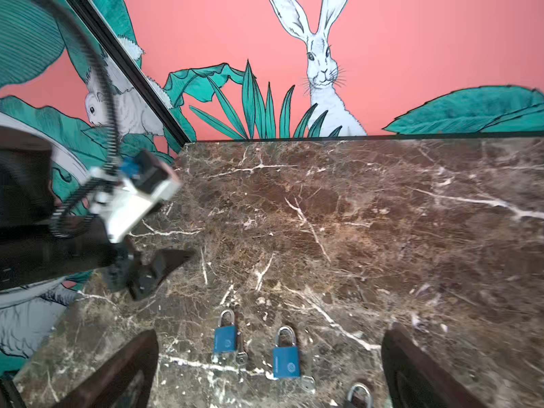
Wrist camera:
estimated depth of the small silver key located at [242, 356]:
14 inches
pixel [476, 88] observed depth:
16 inches
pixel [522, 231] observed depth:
12 inches
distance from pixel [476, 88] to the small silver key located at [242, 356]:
22 inches
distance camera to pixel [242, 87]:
23 inches
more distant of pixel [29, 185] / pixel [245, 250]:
Pixel [245, 250]
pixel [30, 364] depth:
19 inches
